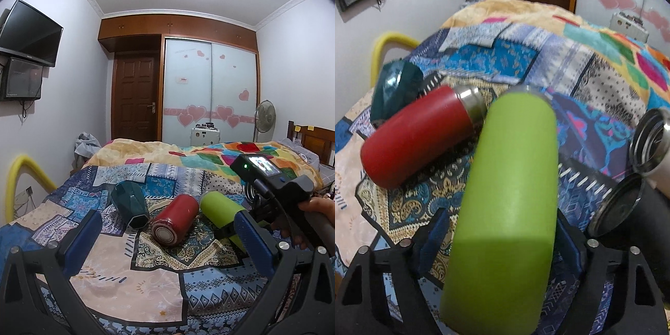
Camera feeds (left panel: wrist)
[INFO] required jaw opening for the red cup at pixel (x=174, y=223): 2.3 inches
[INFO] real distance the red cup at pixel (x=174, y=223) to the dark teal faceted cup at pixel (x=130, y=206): 3.8 inches
